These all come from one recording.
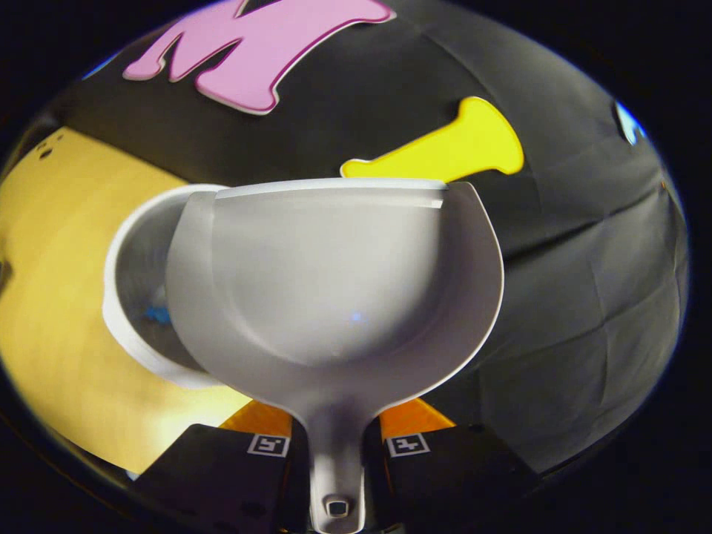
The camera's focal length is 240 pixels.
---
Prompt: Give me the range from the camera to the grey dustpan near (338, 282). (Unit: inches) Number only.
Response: 5.9

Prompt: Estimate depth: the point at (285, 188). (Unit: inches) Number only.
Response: 5.9

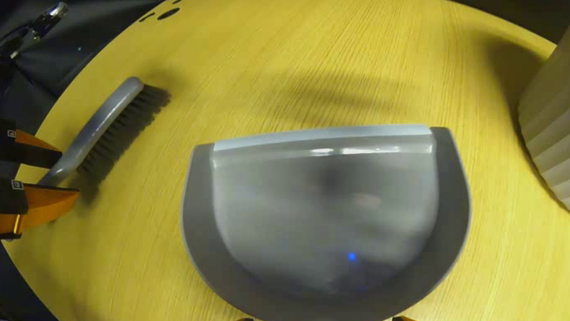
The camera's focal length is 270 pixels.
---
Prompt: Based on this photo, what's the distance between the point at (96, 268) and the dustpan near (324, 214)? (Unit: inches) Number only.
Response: 10.2

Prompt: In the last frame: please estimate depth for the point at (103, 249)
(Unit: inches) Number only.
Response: 8.9

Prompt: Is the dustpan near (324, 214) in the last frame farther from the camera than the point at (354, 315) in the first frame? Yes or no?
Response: Yes.

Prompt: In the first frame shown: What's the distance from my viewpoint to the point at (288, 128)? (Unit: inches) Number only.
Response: 14.8

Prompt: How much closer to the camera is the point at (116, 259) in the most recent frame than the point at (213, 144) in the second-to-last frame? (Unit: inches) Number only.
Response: 6.9

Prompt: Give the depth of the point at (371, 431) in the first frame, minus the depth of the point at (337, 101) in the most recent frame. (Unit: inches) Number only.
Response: -6.9

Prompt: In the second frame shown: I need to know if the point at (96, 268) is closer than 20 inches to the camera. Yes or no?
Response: Yes.

